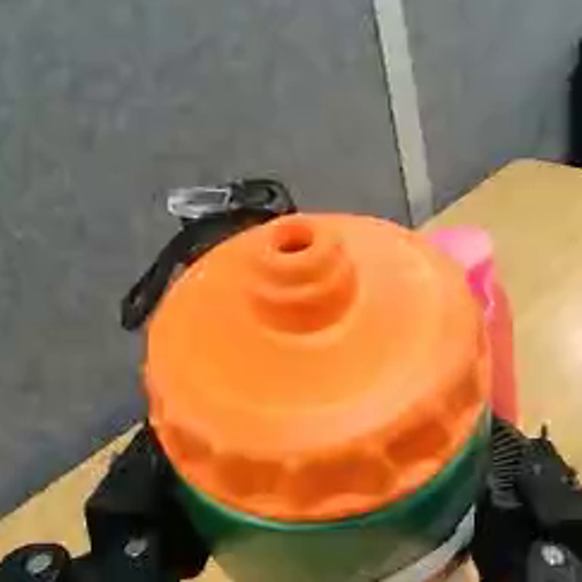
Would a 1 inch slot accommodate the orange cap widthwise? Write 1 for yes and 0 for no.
0
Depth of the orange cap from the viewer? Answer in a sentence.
The depth is 3.7 inches.
